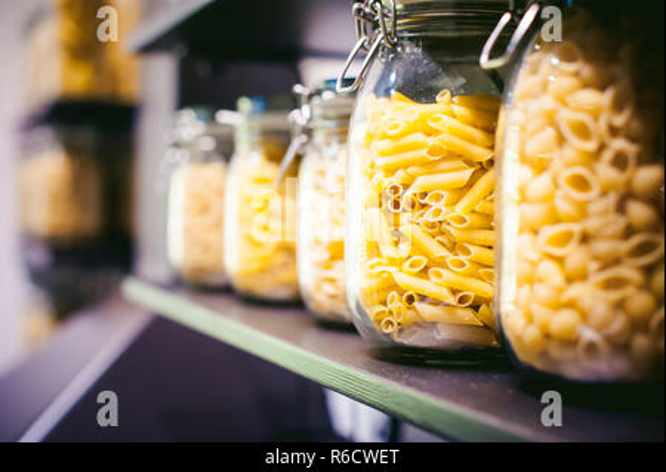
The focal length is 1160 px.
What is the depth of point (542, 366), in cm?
60.3
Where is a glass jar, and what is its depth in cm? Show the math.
Position in the image: (323, 204)
Edge pixels: (323, 317), (329, 80)
Span in pixels = sqrt((329 - 323)^2 + (317 - 80)^2) = 237 px
Actual span ≈ 17.1 cm
Depth = focal length * actual span / span in pixels = 1160 * 17.1 / 237 = 83.7 cm
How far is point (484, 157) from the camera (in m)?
0.67
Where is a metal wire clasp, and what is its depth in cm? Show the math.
Position in the image: (299, 130)
Edge pixels: (278, 187), (307, 88)
Span in pixels = sqrt((307 - 278)^2 + (187 - 88)^2) = 103 px
Actual span ≈ 7.9 cm
Depth = focal length * actual span / span in pixels = 1160 * 7.9 / 103 = 89.0 cm
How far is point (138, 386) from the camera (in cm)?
107.7
